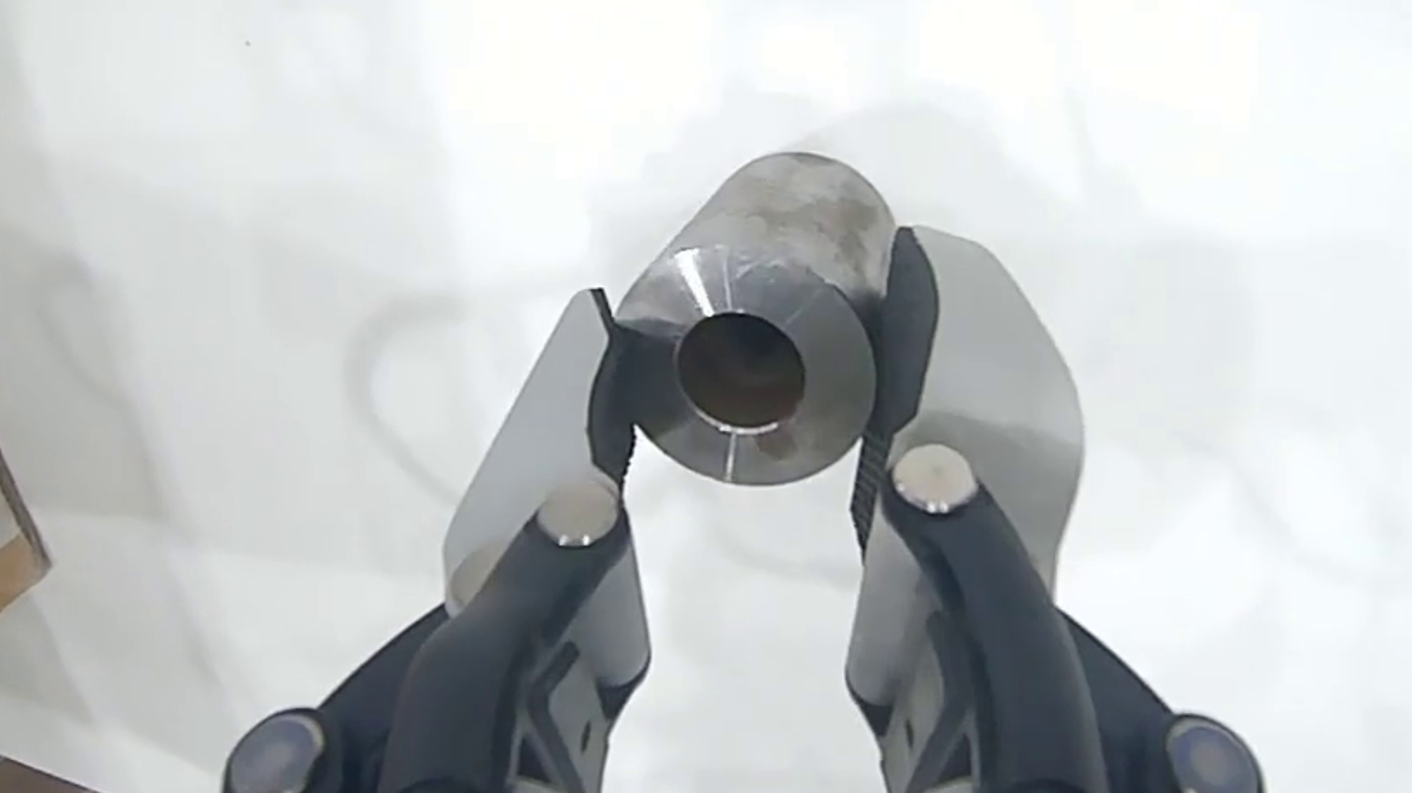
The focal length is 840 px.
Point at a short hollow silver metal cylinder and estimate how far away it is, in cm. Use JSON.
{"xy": [756, 359], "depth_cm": 12.1}
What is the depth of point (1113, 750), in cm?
7.2
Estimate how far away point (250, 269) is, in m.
0.198
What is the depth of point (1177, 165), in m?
0.142
